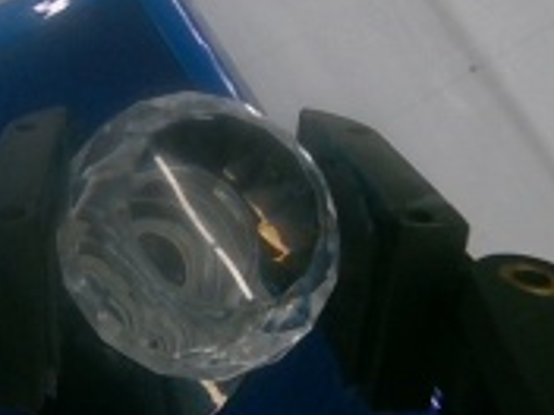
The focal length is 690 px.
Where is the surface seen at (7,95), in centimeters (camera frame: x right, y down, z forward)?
(-5.7, -2.4, 13.7)

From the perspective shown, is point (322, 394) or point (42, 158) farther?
point (322, 394)

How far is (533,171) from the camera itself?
0.200 meters

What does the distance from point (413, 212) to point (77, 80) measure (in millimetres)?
89

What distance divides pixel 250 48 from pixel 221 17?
11 mm

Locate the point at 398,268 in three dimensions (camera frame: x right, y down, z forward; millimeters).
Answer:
(13, 7, 81)

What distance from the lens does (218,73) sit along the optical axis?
6.06 inches

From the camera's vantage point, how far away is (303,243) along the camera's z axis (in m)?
0.087

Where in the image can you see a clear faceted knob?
(193,234)

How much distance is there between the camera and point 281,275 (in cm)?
8.6

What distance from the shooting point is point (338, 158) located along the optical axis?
9.3 cm

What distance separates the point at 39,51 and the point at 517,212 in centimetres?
12.9

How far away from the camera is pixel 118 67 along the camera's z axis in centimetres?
14.8

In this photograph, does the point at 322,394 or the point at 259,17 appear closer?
the point at 322,394

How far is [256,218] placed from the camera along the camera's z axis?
87mm

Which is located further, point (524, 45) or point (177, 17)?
point (524, 45)

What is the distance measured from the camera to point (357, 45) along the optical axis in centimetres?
18.9
